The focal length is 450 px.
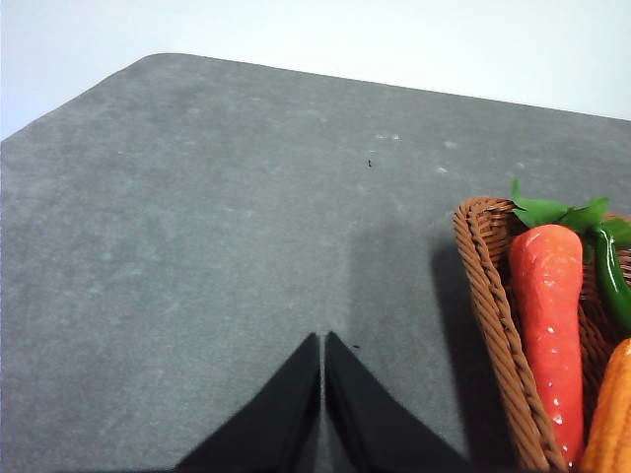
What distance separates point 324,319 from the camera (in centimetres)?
29.0

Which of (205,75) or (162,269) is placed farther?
(205,75)

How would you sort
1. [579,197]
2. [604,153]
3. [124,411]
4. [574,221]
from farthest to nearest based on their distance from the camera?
1. [604,153]
2. [579,197]
3. [574,221]
4. [124,411]

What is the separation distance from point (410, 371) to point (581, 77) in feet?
2.06

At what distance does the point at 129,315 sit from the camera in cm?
27.3

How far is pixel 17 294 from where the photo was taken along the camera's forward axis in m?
0.28

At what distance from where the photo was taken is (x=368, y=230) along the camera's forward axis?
37.9cm

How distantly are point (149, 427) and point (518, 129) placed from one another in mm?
581

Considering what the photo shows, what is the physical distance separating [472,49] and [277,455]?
721 mm

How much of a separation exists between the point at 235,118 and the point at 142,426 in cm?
39.3

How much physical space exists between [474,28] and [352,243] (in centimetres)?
47.5

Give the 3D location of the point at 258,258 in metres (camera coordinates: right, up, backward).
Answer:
(-0.051, -0.017, -0.332)

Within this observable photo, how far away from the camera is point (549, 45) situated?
0.67 metres

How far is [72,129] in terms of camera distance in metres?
0.46

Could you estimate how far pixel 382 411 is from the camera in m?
0.08

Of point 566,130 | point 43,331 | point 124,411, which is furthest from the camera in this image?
point 566,130

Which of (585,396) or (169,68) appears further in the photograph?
(169,68)

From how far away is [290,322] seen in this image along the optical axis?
0.934ft

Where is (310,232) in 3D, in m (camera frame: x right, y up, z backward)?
(-0.015, 0.003, -0.368)

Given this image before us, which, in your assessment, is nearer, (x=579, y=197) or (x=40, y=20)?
(x=579, y=197)

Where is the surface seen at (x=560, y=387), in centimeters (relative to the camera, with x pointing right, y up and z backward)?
(11.5, -7.5, -22.2)

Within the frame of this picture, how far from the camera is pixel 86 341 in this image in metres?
0.25

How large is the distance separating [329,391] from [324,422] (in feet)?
0.04
